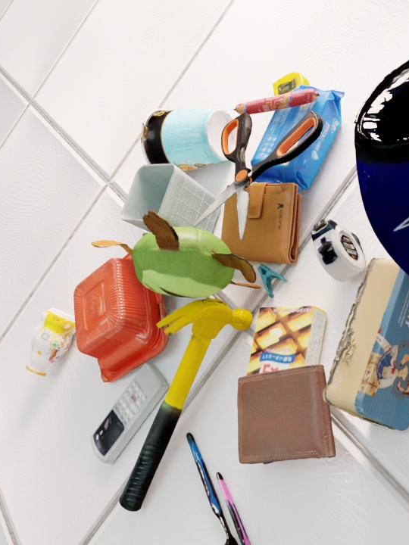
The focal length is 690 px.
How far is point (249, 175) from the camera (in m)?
0.907
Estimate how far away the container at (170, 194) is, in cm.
102.5
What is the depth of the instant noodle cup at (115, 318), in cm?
104.2
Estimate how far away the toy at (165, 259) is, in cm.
89.2
